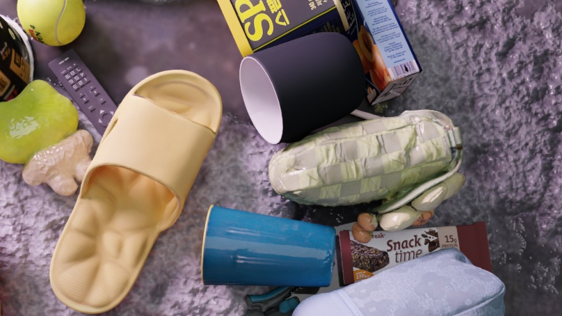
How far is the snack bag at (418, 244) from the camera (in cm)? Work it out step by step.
Edge pixels: (336, 256), (488, 240)
Real span ≈ 15.7 cm
Apparent span = √((488 - 336)² + (256 - 240)²) = 153 px
Focal length ≈ 640 px
Distance from the camera = focal length · real span / apparent span = 640 · 15.7 / 153 = 65.7 cm
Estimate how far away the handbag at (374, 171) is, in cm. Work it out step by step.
Edge pixels: (271, 187), (462, 144)
Real span ≈ 19.1 cm
Apparent span = √((462 - 271)² + (187 - 144)²) = 196 px
Distance from the camera = focal length · real span / apparent span = 640 · 19.1 / 196 = 62.4 cm
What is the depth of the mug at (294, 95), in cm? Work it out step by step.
Edge pixels: (245, 106), (361, 65)
Real span ≈ 12.0 cm
Apparent span = √((361 - 245)² + (106 - 65)²) = 123 px
Distance from the camera = focal length · real span / apparent span = 640 · 12.0 / 123 = 62.4 cm
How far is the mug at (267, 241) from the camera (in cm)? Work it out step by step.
Edge pixels: (201, 246), (335, 250)
Real span ≈ 12.9 cm
Apparent span = √((335 - 201)² + (250 - 246)²) = 134 px
Distance from the camera = focal length · real span / apparent span = 640 · 12.9 / 134 = 61.6 cm
